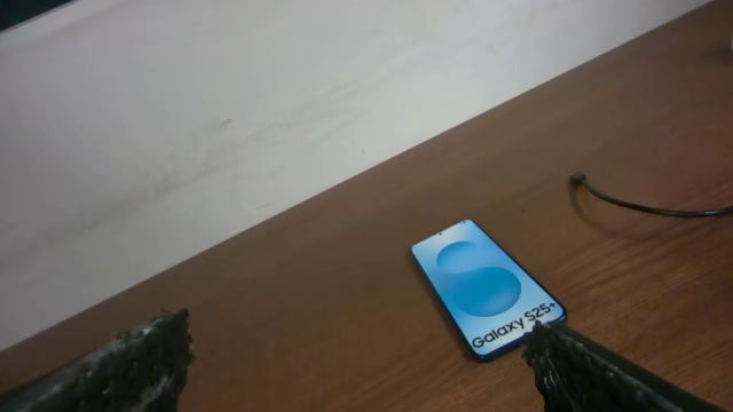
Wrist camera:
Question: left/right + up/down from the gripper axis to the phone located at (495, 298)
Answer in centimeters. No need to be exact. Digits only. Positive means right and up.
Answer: 11, -13

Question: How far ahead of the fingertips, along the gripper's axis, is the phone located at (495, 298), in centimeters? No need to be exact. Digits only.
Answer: 17

